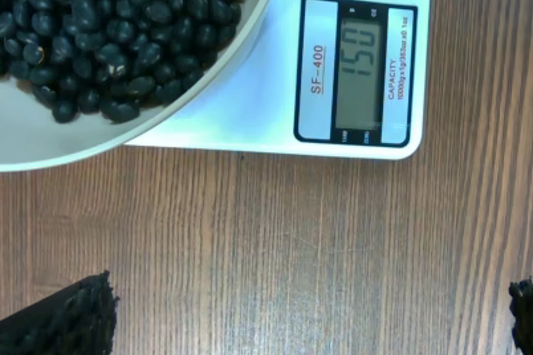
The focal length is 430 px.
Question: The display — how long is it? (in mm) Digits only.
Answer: 51

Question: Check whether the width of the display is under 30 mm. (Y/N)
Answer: Y

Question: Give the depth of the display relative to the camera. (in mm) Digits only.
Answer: 202

